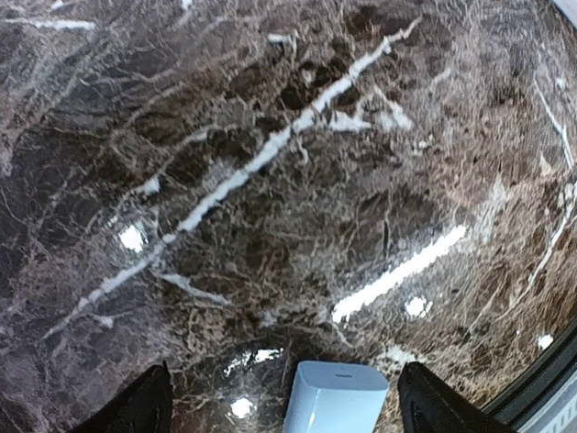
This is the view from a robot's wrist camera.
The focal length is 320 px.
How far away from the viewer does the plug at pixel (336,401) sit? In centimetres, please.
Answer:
Relative to the camera, the plug at pixel (336,401) sits at a depth of 11.7 cm.
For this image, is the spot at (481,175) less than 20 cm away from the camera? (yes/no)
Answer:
yes
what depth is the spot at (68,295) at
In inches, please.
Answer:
From the viewpoint of this photo, the spot at (68,295) is 5.1 in away.
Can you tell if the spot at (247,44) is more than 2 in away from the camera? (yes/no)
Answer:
yes
